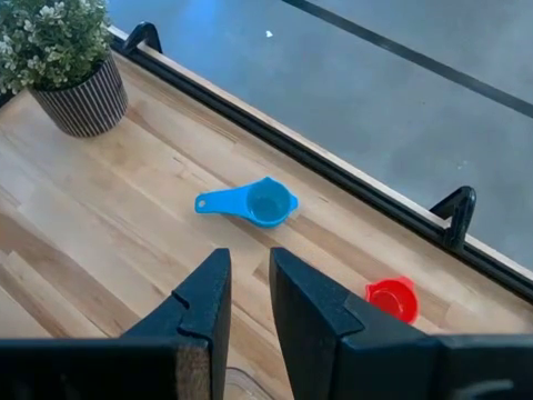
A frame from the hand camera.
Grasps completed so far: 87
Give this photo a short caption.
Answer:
Gripper above a wooden tabletop
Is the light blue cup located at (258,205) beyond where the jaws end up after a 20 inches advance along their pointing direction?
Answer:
no
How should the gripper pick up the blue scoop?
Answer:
Grasp it by its handle.
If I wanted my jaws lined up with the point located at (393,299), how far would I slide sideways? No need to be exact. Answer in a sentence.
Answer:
The left/right gap between the gripper fingers and the point located at (393,299) measures 8 inches right.
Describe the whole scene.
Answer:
A dark two-fingered gripper reaches over a light wooden table. A blue measuring scoop and a small red cup lie on the table, and a leafy plant in a striped pot stands at the upper left. Beyond the table's black-trimmed edge is a grey floor with a dark line across it.
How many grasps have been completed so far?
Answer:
So far, 87 grasps have been completed.
